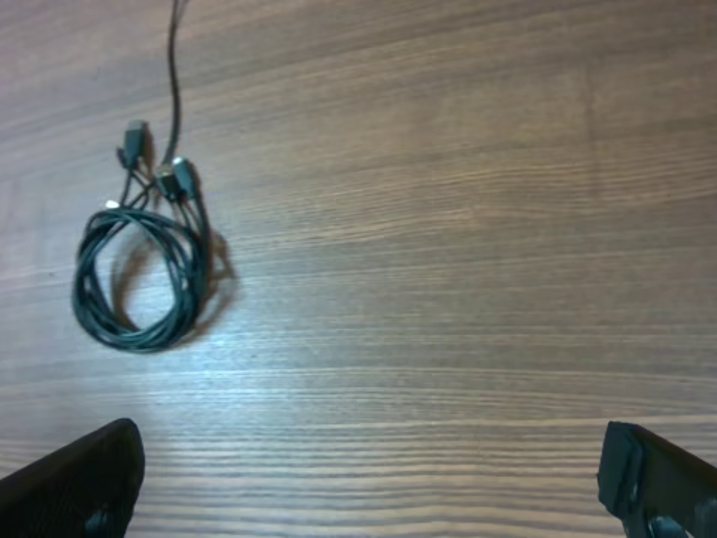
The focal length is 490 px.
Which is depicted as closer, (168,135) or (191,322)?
(191,322)

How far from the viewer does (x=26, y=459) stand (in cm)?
37.1

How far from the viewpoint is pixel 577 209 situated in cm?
28.9

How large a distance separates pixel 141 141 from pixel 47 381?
204 mm

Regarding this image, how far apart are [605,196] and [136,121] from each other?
37.1cm

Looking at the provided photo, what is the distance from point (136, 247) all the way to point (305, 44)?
0.208 m

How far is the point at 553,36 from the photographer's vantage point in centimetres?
32.1

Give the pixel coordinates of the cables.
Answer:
(142, 342)

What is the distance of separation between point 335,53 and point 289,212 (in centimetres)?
13.2

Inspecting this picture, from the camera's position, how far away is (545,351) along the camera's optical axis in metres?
0.276

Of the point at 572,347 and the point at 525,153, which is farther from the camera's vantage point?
the point at 525,153

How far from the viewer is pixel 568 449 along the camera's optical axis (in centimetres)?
26.0

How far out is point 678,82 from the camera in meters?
0.288

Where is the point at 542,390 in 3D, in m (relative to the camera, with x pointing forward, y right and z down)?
(0.271, 0.105, 0.069)

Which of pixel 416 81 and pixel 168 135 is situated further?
pixel 168 135

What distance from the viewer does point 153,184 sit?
1.296 feet

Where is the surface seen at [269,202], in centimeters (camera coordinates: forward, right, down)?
(35.9, -6.5, -4.9)

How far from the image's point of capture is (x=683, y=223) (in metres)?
0.269
